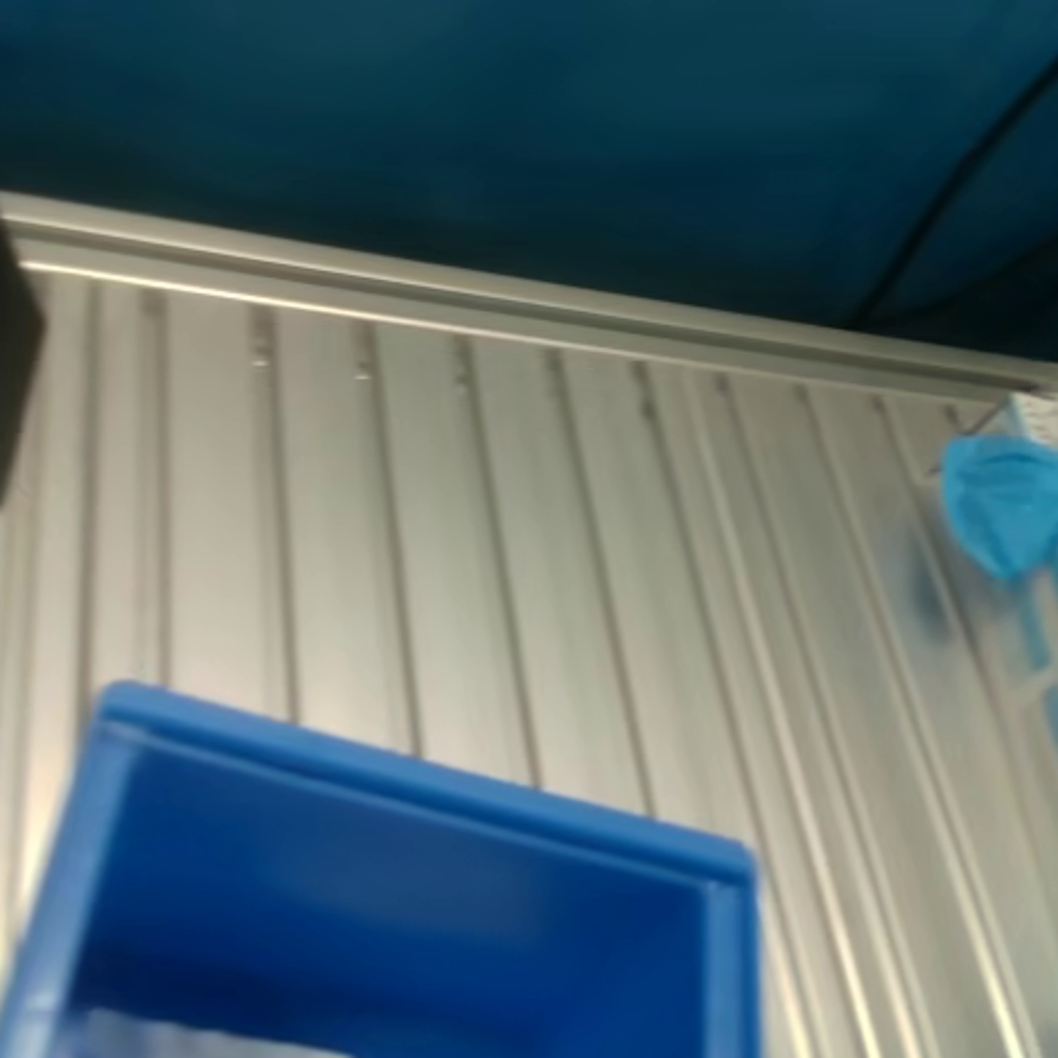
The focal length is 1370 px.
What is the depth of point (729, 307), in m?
0.694
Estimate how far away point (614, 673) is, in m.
0.489
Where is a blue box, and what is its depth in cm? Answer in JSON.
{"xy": [271, 880], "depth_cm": 33.2}
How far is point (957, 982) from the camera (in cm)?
46.7
